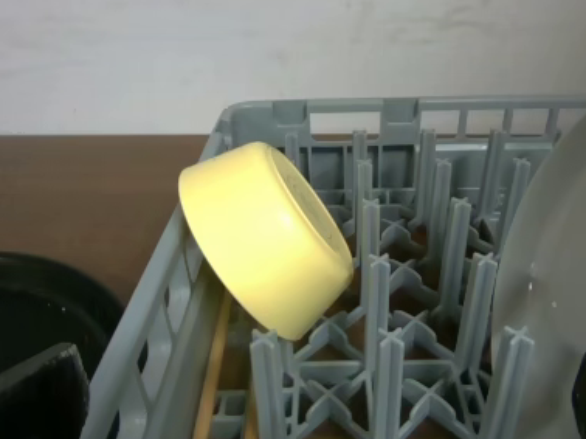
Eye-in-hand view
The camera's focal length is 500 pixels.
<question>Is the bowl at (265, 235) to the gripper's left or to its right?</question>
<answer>left</answer>
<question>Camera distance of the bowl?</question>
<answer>~24.0 centimetres</answer>
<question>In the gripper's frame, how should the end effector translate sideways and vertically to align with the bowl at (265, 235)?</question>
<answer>left by 2.8 centimetres; down by 4.9 centimetres</answer>
